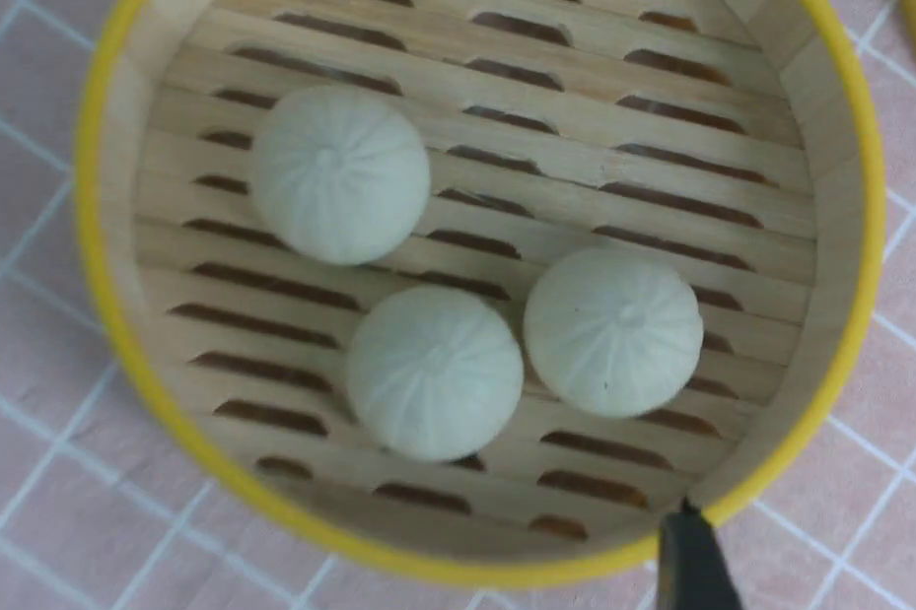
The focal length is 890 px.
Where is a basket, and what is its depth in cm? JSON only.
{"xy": [642, 118], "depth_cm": 27.8}
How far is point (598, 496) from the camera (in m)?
0.273
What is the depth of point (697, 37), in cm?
27.5
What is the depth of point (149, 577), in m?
0.306
